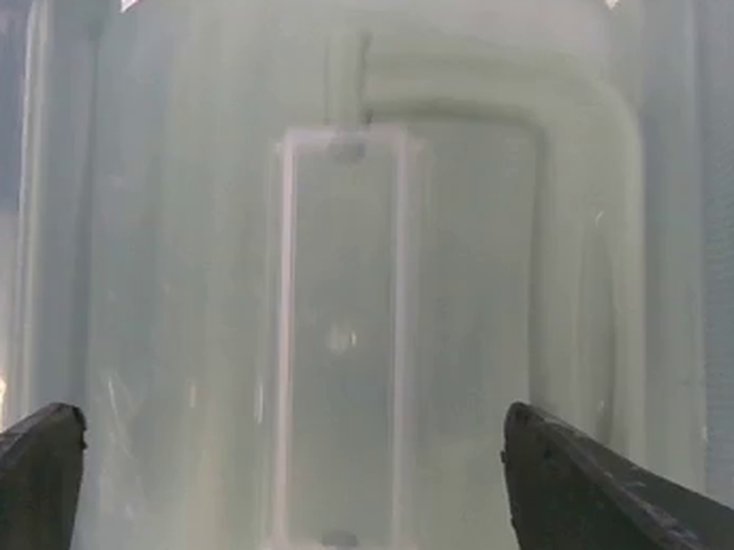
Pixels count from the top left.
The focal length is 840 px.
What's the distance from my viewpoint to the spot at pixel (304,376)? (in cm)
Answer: The spot at pixel (304,376) sits about 15.9 cm away.
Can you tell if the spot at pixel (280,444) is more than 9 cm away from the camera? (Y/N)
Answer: Y.
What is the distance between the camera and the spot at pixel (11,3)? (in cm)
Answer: The spot at pixel (11,3) sits about 17.9 cm away.
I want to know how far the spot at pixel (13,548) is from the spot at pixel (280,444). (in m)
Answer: Approximately 0.060 m.
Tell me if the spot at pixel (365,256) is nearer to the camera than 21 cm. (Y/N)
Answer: Y.
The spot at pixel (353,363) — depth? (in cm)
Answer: Looks like 15.8 cm.
